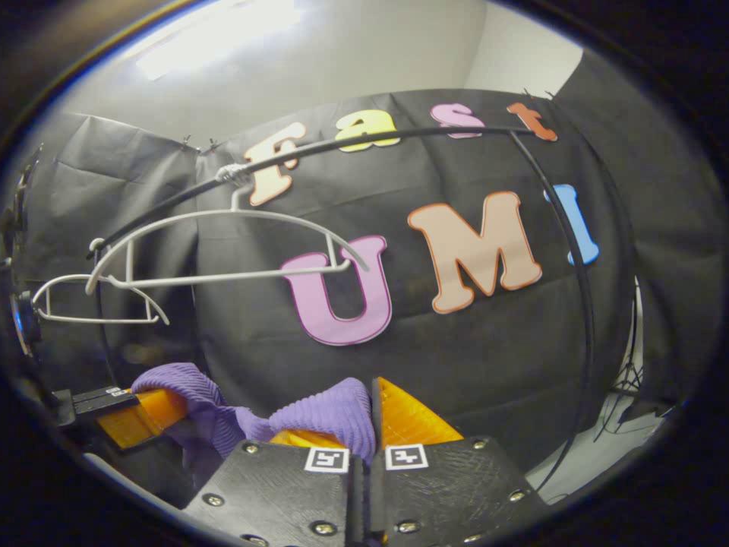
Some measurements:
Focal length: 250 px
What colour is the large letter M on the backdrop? The large letter M is a peachy orange-brown.
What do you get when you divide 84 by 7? Dividing 84 by 7 gives 12.
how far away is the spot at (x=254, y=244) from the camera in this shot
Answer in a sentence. In camera coordinates, the spot at (x=254, y=244) has a depth of 663 mm.
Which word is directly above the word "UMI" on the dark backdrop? The word "Fast" is above "UMI".
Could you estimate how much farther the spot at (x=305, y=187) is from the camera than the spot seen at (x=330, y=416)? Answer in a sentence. The depth gap between the spot seen at (x=330, y=416) and the farther spot at (x=305, y=187) is 665 mm.
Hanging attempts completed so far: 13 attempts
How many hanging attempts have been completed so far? So far, 13 attempts have been completed.
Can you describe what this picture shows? A fisheye view shows a gripper near some ribbed purple fabric, with pale hangers on a black rail and colourful letters spelling "Fast UMI" on a black backdrop.
